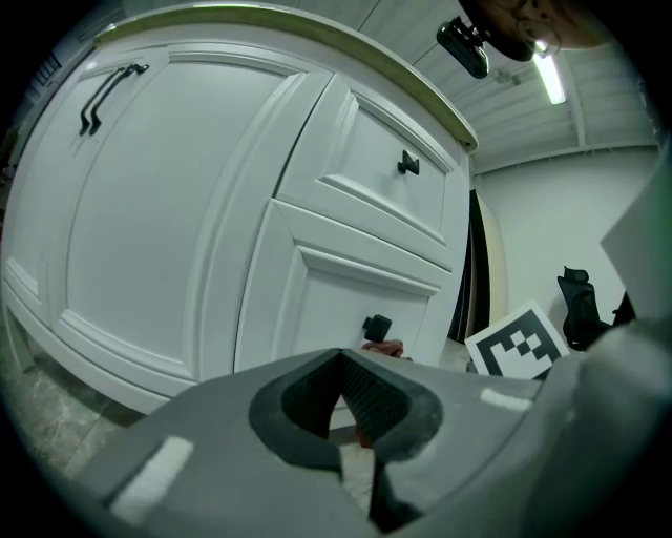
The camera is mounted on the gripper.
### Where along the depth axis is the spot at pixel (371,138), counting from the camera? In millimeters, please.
172

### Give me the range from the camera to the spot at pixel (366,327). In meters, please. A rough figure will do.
0.18

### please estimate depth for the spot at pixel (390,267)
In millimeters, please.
182

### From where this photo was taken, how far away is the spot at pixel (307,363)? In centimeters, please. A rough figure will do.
9

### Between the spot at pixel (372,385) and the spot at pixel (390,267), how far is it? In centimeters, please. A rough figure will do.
13

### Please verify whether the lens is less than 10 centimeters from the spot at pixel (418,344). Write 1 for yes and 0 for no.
0

